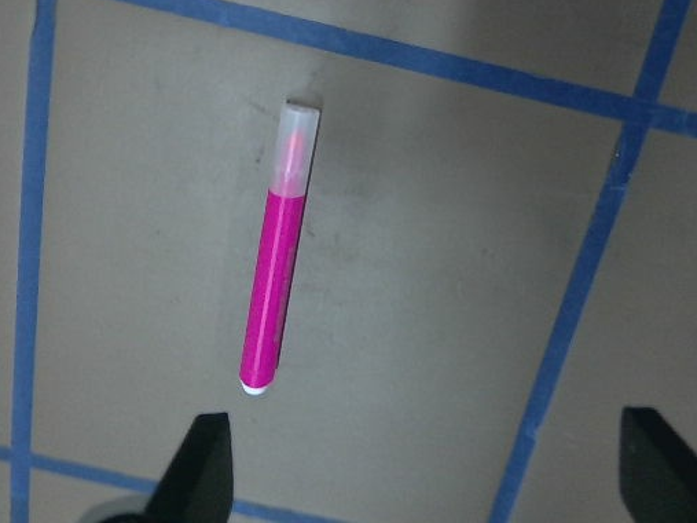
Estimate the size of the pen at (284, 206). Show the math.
Actual size: about 13.4 cm
Edges: (254, 394), (302, 102)
Apparent size = sqrt((302 - 254)^2 + (394 - 102)^2) = 296 px
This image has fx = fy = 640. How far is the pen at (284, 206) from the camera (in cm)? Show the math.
Distance from the camera = focal length * actual size / apparent size = 640 * 13.4 / 296 = 29.0 cm
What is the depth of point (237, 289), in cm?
28.8
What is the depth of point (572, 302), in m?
0.281
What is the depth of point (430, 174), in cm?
26.6
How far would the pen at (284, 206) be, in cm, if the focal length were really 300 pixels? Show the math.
Distance from the camera = focal length * actual size / apparent size = 300 * 13.4 / 296 = 13.6 cm
